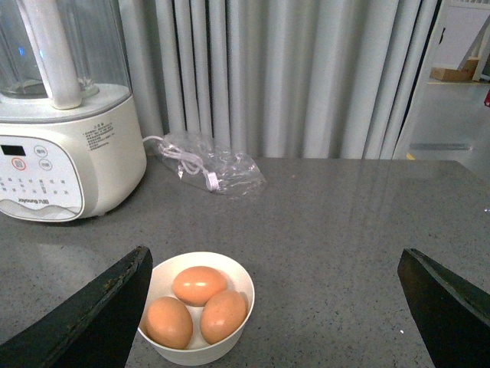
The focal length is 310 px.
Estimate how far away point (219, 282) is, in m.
0.33
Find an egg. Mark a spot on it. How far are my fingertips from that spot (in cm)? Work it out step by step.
Where the fingertips would meet: pixel (269, 256), depth ≈ 10.0 cm
Egg: pixel (197, 283), depth ≈ 32.0 cm
Ahead = object depth − fingertip depth = 32.0 − 10.0 = 22.0 cm
Right of the fingertips ≈ -5.8 cm
Down from the fingertips ≈ 7.8 cm
Total distance = √(ahead² + right² + down²) = √(22.0² + (-5.8)² + 7.8²) = 24.1 cm
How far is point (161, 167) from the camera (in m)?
0.63
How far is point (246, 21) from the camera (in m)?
0.54
